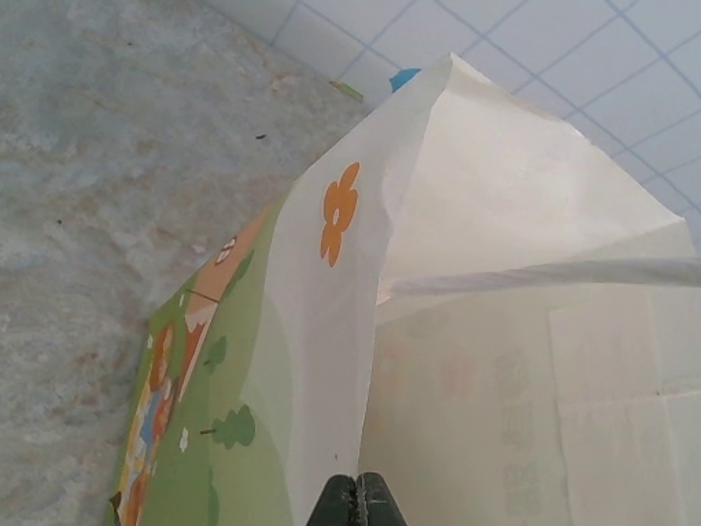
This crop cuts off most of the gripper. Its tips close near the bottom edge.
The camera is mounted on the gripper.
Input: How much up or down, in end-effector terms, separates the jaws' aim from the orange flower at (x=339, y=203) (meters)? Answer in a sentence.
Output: The orange flower at (x=339, y=203) is 0.040 m up.
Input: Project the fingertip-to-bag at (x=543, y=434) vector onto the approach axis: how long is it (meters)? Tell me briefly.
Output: Something like 0.092 m.
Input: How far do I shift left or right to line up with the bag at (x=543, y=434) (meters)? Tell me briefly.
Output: For the bag at (x=543, y=434): 0.073 m right.
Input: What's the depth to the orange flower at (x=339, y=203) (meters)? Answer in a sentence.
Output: Its depth is about 0.121 m.
